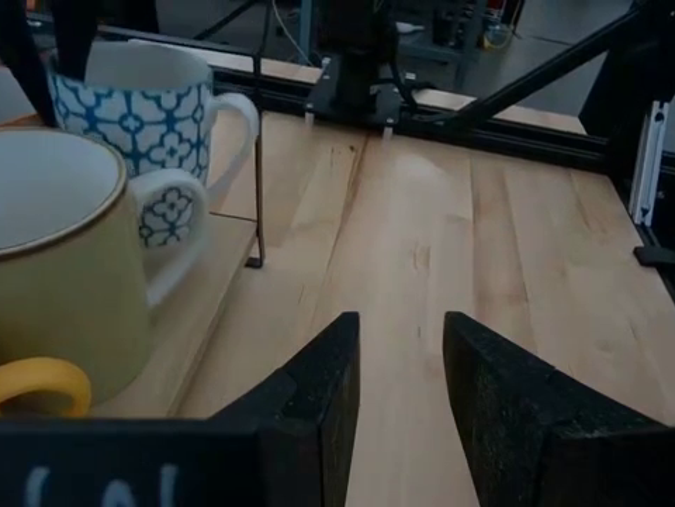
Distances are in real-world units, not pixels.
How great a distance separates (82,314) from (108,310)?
1.4cm

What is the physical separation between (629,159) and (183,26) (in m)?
3.398

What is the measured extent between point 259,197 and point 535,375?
0.313m

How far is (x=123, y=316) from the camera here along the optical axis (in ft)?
0.747

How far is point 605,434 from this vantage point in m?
0.051

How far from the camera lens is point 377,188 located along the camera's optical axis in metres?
0.519

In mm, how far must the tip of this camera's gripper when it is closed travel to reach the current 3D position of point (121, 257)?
155

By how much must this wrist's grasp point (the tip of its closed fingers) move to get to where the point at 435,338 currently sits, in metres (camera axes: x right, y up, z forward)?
(0.062, -0.048, 0.254)

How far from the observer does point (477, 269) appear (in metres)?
0.430

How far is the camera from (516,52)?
3520mm

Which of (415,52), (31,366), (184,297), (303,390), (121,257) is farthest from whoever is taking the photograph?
(415,52)

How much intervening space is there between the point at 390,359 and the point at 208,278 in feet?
0.478

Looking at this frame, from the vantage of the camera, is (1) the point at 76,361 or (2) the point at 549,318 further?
(2) the point at 549,318

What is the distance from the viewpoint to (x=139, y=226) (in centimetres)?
25.1

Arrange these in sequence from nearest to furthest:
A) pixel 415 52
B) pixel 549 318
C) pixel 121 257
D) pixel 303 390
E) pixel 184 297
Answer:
pixel 303 390, pixel 121 257, pixel 184 297, pixel 549 318, pixel 415 52

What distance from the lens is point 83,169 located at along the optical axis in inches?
8.30

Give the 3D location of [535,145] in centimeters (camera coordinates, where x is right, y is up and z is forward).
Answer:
(27.2, 14.8, 60.9)

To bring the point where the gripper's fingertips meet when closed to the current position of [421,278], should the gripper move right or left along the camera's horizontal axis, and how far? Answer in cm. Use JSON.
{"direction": "right", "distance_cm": 6.0}

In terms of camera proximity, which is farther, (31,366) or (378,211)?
(378,211)

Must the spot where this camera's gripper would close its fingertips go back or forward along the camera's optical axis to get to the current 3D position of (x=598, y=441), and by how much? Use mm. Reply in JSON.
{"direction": "back", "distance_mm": 61}

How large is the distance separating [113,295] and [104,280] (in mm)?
12

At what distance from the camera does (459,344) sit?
0.091 metres

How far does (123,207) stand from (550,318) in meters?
0.346

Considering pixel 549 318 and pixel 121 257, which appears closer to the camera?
pixel 121 257

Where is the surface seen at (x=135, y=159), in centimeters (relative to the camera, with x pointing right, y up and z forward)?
(-10.4, 4.8, 24.2)

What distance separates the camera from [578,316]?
1.299 feet

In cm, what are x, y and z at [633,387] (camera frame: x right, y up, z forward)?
(23.4, -10.6, 34.1)
